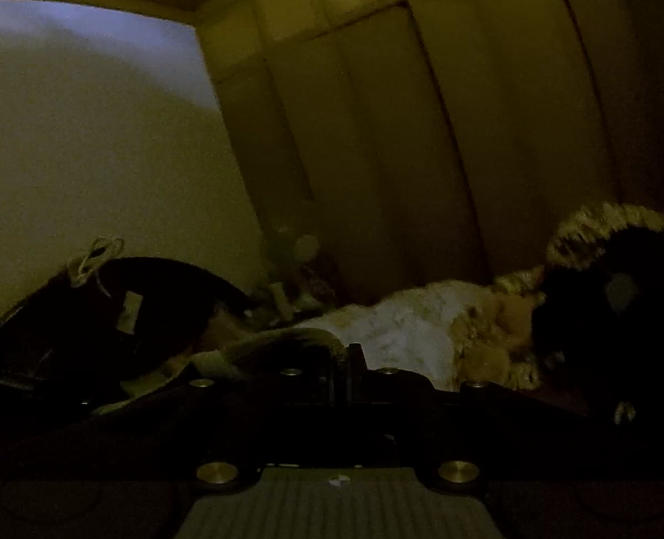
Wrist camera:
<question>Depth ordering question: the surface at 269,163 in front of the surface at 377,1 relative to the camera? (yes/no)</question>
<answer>No.</answer>
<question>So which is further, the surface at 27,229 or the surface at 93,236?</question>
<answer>The surface at 93,236.</answer>
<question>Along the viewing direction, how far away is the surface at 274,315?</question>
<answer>1.87 m.</answer>
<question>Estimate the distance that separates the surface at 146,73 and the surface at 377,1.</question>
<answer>1.12 m.</answer>
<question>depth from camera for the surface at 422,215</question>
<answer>1.90 m.</answer>
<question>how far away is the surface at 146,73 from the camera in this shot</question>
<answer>1.59 m.</answer>
